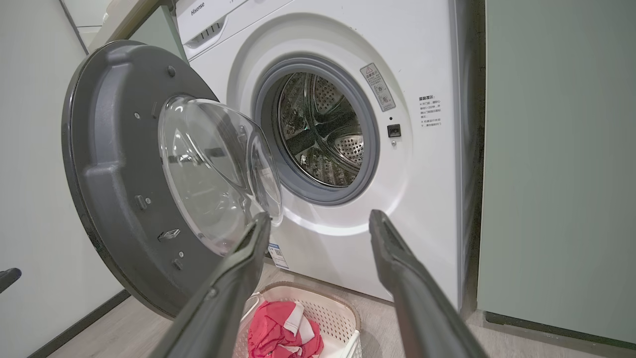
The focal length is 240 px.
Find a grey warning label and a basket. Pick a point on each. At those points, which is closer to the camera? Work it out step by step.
Grey warning label: at (369, 71), depth: about 40.8 cm
Basket: at (330, 311), depth: about 57.4 cm
Compare the depths: 40.8 < 57.4
Closer: grey warning label
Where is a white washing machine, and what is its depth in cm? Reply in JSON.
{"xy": [345, 72], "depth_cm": 43.6}
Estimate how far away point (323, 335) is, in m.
0.608
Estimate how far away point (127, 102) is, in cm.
25.3
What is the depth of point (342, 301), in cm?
53.1
